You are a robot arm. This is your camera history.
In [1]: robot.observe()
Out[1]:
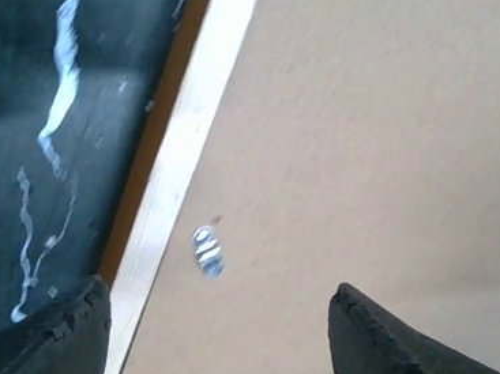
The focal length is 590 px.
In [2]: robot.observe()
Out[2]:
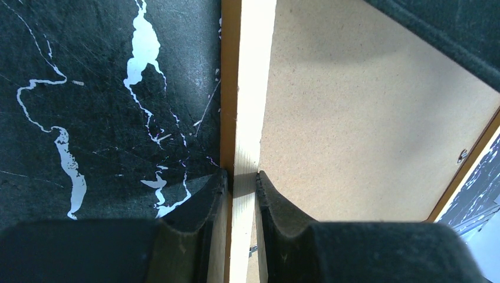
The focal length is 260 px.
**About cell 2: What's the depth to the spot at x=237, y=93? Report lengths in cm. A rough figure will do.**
11

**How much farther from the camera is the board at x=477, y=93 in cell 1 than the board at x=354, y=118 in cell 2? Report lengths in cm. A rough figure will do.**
7

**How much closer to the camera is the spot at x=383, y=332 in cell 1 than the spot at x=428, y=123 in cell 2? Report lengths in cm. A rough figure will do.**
13

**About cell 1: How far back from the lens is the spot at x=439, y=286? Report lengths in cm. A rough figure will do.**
30

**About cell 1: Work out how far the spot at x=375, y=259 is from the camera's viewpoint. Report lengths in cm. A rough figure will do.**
27

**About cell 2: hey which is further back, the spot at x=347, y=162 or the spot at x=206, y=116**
spot at x=347, y=162

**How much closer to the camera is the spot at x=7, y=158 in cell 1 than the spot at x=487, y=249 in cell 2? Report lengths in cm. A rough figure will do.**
45

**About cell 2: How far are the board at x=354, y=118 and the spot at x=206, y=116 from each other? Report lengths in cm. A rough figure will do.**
11

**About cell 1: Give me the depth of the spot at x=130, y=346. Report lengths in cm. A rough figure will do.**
23

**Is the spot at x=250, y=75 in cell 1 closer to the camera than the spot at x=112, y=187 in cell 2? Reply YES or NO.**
NO.

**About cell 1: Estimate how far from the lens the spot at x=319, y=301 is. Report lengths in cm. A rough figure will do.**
27

